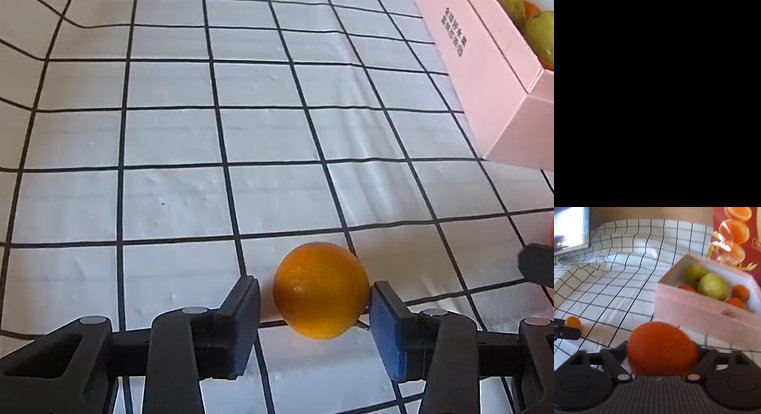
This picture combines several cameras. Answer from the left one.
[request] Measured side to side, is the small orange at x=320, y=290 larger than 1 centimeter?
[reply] yes
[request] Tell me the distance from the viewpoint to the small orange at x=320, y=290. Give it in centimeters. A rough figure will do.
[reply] ~14 centimeters
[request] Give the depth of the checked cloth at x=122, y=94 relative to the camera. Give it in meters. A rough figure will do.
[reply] ~0.23 meters
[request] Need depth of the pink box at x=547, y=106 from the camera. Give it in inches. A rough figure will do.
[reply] ~9 inches
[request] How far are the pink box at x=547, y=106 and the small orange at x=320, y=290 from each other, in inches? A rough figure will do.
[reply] ~7 inches
